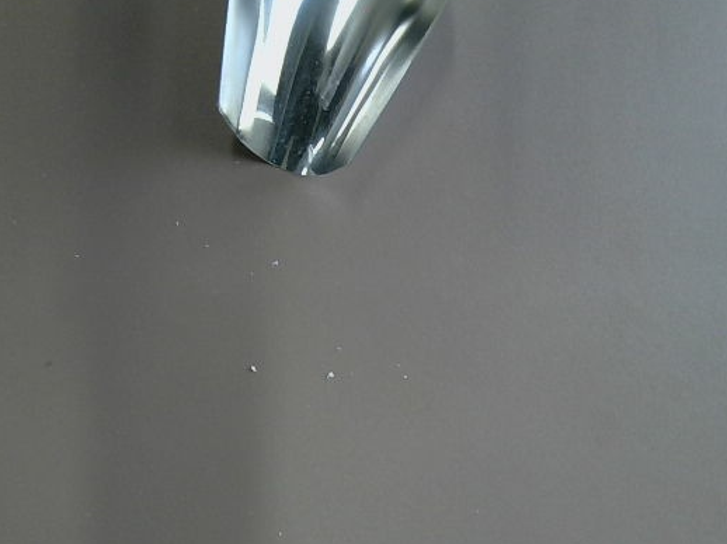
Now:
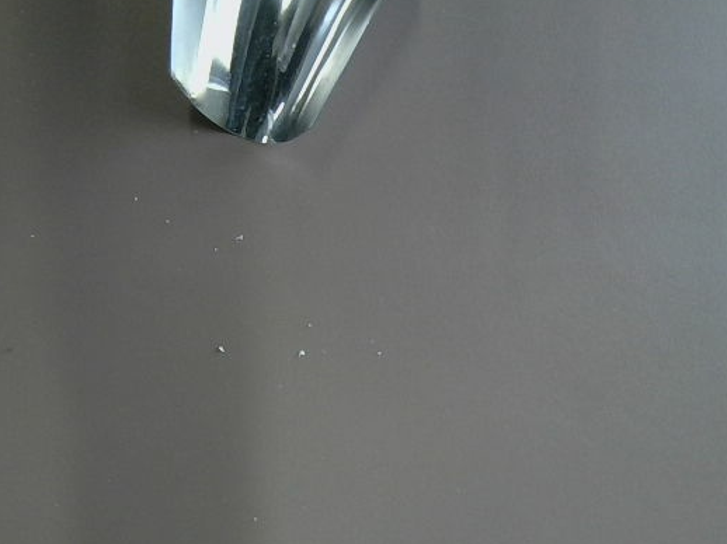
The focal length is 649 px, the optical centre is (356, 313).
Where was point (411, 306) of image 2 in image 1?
[437, 333]
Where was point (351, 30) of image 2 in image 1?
[392, 71]
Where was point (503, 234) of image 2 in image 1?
[527, 267]
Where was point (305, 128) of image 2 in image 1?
[344, 162]
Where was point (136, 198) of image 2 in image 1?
[178, 222]
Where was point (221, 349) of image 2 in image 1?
[253, 369]
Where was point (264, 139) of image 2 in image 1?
[304, 171]
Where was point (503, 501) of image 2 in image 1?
[520, 523]
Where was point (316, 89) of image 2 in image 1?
[356, 126]
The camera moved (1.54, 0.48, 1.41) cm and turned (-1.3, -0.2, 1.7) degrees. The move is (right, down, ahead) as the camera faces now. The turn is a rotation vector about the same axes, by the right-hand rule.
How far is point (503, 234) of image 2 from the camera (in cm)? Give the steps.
Same point in image 1: (527, 267)
Lens distortion: small
With the camera's turn undone = (527, 267) rotated by (1.3, 0.2, -1.7) degrees = (528, 247)
Parallax in x = 528 − 503 = 25 px
Pixels from centre = 528 − 356 = 172 px
Depth = (focal length × move right − pixels from centre × move ahead) / parallax = (649 × 1.54 − 172 × 1.41) / 25 = (999.46 − 242.52) / 25 = 756.94 / 25 = 30.3 cm
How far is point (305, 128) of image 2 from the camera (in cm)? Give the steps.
Same point in image 1: (344, 162)
Lens distortion: small
With the camera's turn undone = (344, 162) rotated by (1.3, 0.2, -1.7) degrees = (341, 147)
Parallax in x = 341 − 305 = 36 px
Pixels from centre = 341 − 356 = -15 px
Depth = (focal length × move right − pixels from centre × move ahead) / parallax = (649 × 1.54 − (-15) × 1.41) / 36 = (999.46 − (-21.15)) / 36 = 1020.61 / 36 = 28.4 cm
